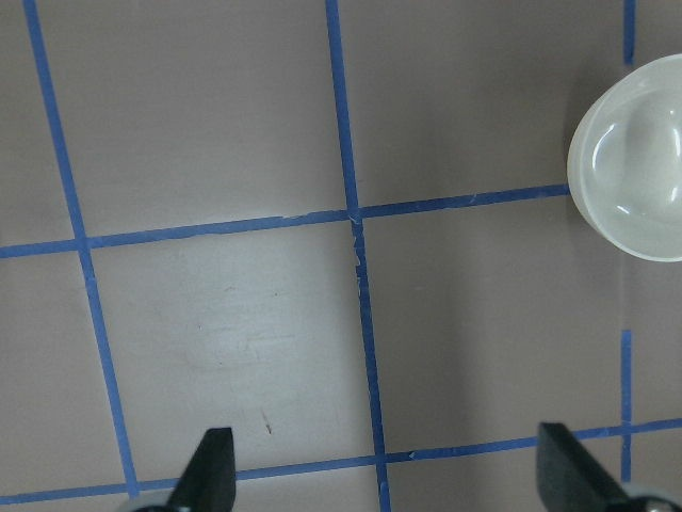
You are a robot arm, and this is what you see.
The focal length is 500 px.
What's the distance from my viewpoint to the spot at 193,104, in meters? Round it. Use a full sentence.

The photo places the spot at 193,104 at a depth of 0.41 metres.

How far does the camera sit from the spot at 441,181, in meters? Round it. Use a full sentence.

The spot at 441,181 sits 0.43 metres from the camera.

depth check: the spot at 480,122 beyond the spot at 277,448?

No

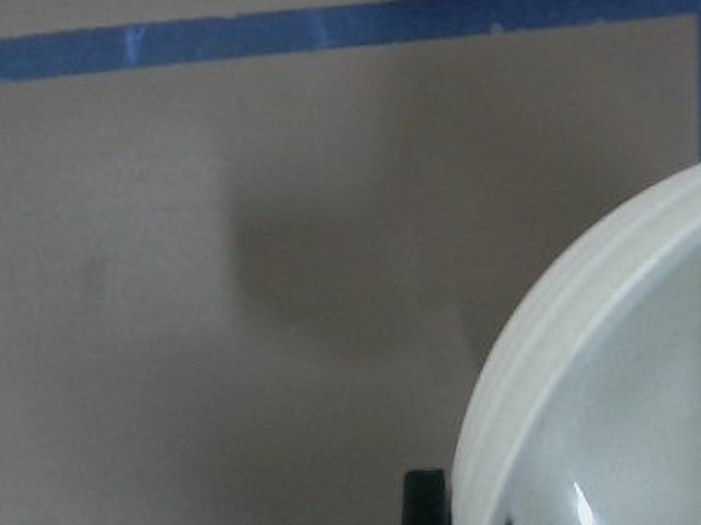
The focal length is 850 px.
What's the distance from my viewpoint to the spot at 560,286, in meters? Round it. Use a full sentence.

The photo places the spot at 560,286 at a depth of 0.16 metres.

How far does the camera sit from the spot at 96,448, in meters? Round it. Use a full sentence.

The spot at 96,448 sits 0.23 metres from the camera.

depth check: the spot at 408,480 beyond the spot at 401,218?

No

